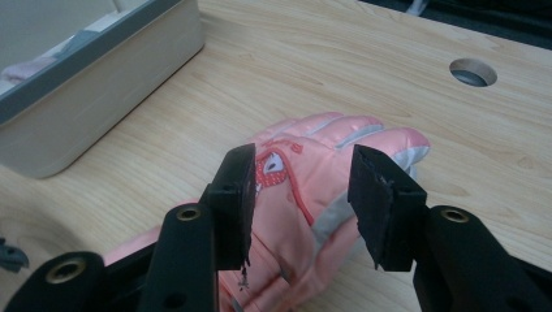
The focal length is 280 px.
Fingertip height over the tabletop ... 0.122 m.
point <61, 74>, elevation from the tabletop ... 0.081 m.
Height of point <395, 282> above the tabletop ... 0.000 m.
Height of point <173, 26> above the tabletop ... 0.054 m.
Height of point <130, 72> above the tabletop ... 0.042 m.
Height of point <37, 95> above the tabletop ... 0.078 m.
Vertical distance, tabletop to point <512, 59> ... 0.000 m.
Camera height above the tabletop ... 0.219 m.
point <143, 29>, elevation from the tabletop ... 0.072 m.
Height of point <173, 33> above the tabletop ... 0.048 m.
